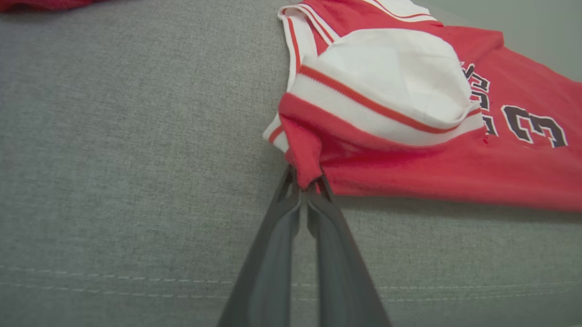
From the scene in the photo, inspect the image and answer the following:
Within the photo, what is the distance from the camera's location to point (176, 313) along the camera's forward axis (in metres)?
0.104

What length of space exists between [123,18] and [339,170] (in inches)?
7.14

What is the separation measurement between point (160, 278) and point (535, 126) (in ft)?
1.066

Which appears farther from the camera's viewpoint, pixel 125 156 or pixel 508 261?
pixel 508 261

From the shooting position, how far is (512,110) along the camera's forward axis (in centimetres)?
20.8

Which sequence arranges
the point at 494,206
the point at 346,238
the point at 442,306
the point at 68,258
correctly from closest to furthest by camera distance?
1. the point at 346,238
2. the point at 68,258
3. the point at 442,306
4. the point at 494,206

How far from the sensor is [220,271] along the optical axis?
110mm

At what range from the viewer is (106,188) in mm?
109

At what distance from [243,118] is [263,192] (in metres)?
0.047

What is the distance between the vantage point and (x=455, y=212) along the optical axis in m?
0.150

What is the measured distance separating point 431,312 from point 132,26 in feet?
0.863

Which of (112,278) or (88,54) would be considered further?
(88,54)

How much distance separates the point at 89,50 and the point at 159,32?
4.4cm

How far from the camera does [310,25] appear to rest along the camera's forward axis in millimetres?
190

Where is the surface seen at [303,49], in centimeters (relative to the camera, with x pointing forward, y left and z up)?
(17.1, -1.0, 8.7)

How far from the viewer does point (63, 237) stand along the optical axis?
0.099 meters

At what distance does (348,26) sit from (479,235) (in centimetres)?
19.8

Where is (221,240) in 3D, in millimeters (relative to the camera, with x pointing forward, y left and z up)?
(114, 34, -38)

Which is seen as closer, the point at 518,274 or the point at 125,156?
the point at 125,156

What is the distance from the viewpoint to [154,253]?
10.6cm

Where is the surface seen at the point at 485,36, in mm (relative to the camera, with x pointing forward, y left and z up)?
(251, -228, 150)

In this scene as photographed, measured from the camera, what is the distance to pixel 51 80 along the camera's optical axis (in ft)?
0.396

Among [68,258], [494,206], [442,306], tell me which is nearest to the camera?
[68,258]
